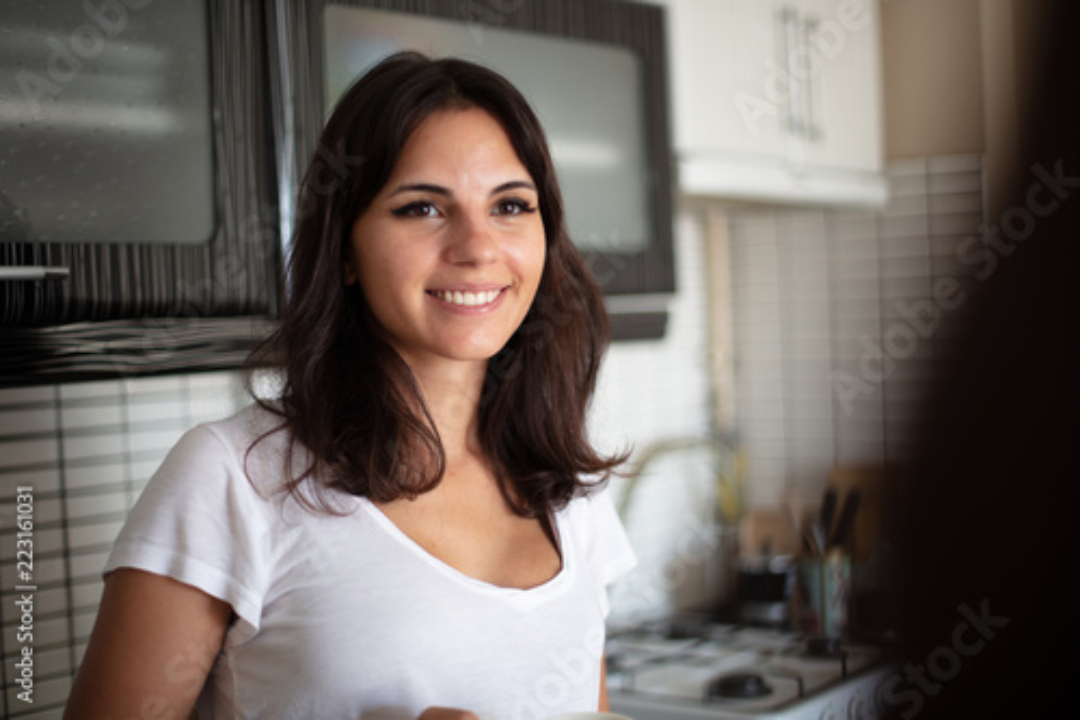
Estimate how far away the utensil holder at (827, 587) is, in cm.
226.6
